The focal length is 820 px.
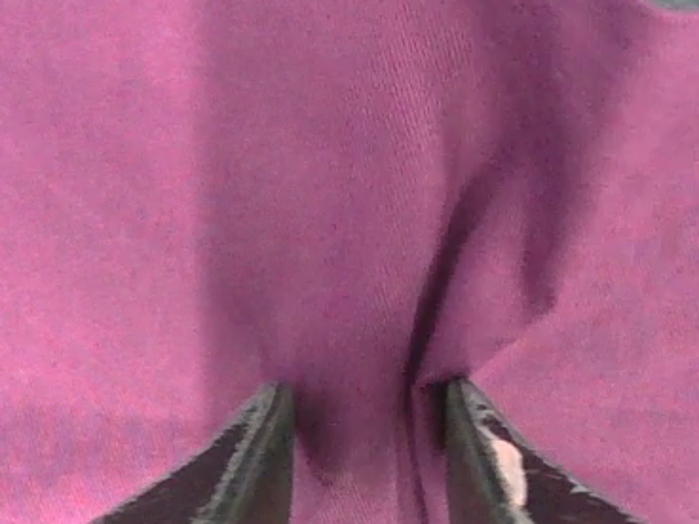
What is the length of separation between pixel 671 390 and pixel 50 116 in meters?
0.119

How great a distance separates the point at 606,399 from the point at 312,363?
5.4 centimetres

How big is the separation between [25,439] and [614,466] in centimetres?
11.0

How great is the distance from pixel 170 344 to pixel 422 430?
48mm

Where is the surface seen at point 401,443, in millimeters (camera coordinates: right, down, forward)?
(10, 34, 151)

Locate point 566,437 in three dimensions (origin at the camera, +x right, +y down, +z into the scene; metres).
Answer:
(0.040, 0.033, 0.150)

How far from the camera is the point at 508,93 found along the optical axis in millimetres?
134

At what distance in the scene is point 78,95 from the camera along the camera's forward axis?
0.138 meters

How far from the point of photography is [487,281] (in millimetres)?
141

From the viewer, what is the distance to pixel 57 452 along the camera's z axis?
153 mm

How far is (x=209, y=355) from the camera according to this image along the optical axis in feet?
0.488

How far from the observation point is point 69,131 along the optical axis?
140 millimetres

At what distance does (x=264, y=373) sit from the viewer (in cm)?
14.8

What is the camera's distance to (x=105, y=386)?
15.0 cm

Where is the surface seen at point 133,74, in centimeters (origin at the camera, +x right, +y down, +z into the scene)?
(-3.5, -3.1, 13.7)

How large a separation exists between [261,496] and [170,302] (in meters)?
0.062

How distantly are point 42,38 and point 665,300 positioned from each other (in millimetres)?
114

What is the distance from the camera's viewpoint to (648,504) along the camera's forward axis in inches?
6.00
